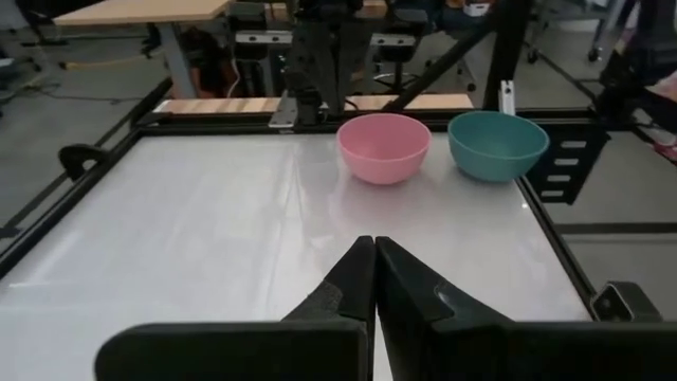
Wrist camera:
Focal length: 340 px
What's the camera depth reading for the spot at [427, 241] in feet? 1.5ft.
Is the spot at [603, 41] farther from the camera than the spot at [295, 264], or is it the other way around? The spot at [603, 41].
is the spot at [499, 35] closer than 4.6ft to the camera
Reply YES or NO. YES.
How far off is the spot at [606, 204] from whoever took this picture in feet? 5.7ft.
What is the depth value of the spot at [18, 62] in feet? 12.3ft.
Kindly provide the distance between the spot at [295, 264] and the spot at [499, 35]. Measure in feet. 1.7ft.
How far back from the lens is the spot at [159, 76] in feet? 11.4ft.
